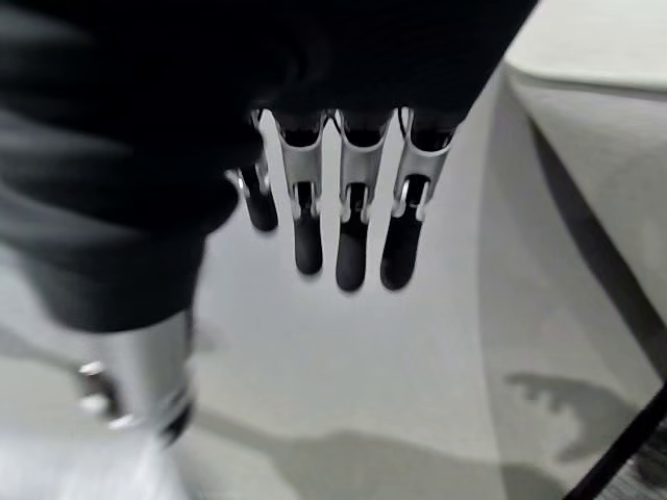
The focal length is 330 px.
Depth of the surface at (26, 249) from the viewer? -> It's roughly 7.1 centimetres from the lens.
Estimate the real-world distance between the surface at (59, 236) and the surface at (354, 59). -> It's about 6.5 centimetres.
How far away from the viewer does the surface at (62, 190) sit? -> It's 6.0 centimetres away.
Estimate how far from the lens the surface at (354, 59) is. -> 6.1 centimetres.
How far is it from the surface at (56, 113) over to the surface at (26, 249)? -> I'd say 3.2 centimetres.
